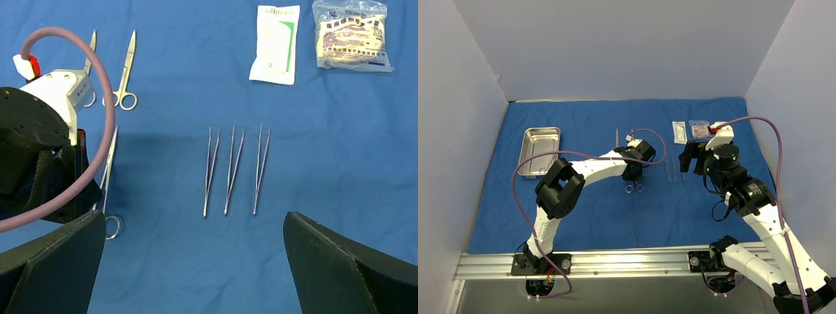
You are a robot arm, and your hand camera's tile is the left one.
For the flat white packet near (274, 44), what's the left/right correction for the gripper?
Looks like 0.116 meters to the right.
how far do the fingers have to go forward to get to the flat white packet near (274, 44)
0.346 meters forward.
